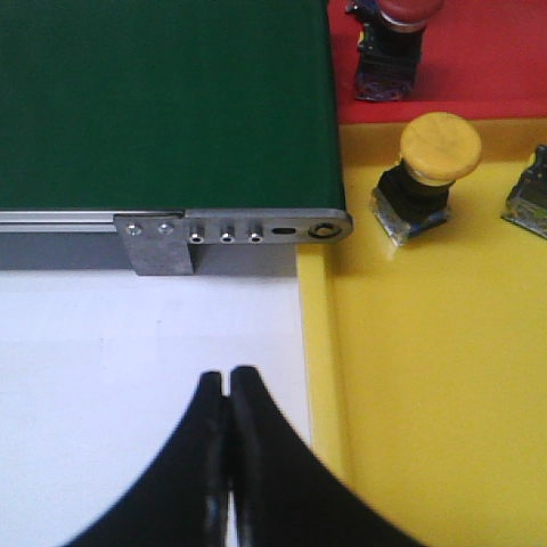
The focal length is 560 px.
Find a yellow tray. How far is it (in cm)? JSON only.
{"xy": [449, 341], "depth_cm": 30.9}
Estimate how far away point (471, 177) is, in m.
0.355
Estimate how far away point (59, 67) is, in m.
0.312
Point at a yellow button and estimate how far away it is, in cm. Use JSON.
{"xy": [439, 143], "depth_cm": 27.2}
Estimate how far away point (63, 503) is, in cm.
28.2
